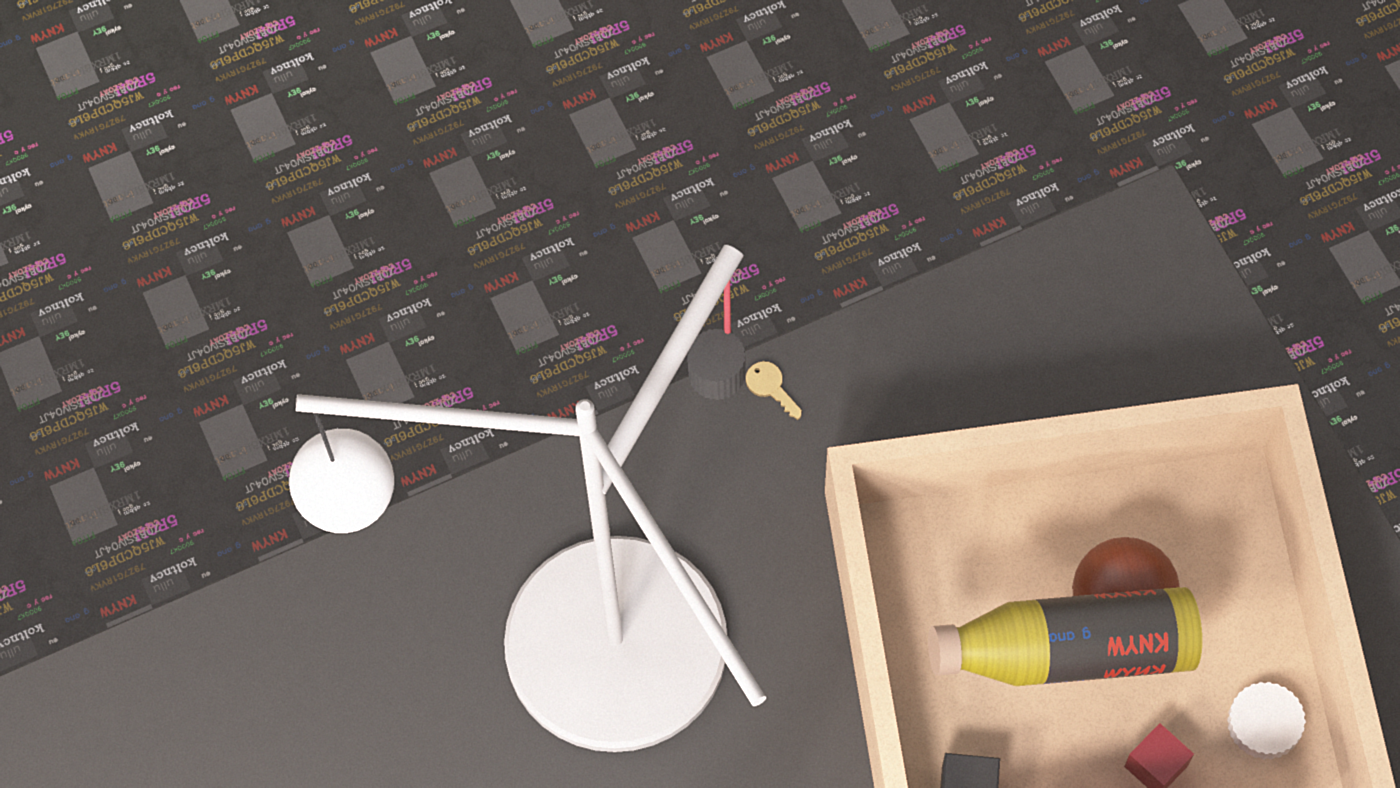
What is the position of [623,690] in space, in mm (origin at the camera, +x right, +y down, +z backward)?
(-48, 186, -1831)

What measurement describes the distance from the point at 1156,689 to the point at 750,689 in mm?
470

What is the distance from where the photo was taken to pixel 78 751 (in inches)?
72.27

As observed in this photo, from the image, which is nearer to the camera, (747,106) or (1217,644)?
(1217,644)

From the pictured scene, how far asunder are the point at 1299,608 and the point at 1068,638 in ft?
0.66

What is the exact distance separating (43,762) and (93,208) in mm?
1200

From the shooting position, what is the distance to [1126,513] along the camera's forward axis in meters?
1.89

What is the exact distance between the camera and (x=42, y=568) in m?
2.79

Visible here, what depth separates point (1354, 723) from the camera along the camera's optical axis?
1.76 meters

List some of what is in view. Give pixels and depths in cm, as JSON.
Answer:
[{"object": "ball", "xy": [342, 481], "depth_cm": 156.7}, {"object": "cap", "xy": [1266, 720], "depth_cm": 181.6}]

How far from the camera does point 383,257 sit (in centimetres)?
291.4

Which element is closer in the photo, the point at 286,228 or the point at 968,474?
the point at 968,474

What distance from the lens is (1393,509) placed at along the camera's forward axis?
279.1cm

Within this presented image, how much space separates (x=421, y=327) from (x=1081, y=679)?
1.26 m

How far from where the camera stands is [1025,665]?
1738 millimetres

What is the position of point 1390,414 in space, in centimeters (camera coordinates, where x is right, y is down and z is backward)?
(67.0, 2.0, -283.0)

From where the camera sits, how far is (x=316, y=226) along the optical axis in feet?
9.61
